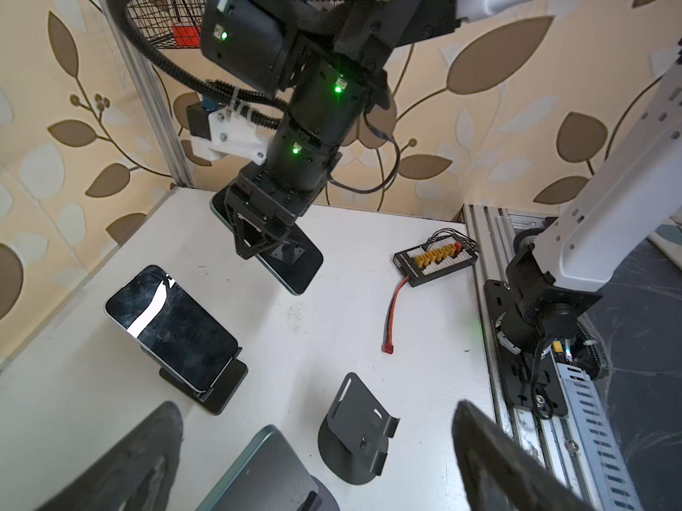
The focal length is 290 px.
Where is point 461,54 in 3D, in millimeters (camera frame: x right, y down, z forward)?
(199, -316, 493)

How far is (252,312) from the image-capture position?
1.532 feet

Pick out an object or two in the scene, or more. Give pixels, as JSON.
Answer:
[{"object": "flat stand", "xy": [220, 396]}]

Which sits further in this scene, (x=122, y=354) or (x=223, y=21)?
(x=122, y=354)

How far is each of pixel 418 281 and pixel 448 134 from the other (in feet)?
0.946

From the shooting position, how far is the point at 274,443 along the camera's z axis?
18.9 centimetres

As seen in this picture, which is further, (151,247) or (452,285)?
(151,247)

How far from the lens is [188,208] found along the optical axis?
649mm

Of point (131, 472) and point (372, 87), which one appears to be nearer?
point (131, 472)

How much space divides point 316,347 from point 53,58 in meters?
0.616

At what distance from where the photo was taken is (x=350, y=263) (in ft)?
1.788

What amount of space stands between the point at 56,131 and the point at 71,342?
33.6cm

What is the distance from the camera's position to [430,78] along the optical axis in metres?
0.524

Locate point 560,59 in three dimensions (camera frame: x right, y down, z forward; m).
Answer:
(0.344, -0.291, 0.480)

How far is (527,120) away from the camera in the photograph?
54.4cm

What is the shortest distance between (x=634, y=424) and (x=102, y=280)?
0.827 meters

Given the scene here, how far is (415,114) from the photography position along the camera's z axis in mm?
567

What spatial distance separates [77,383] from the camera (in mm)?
380
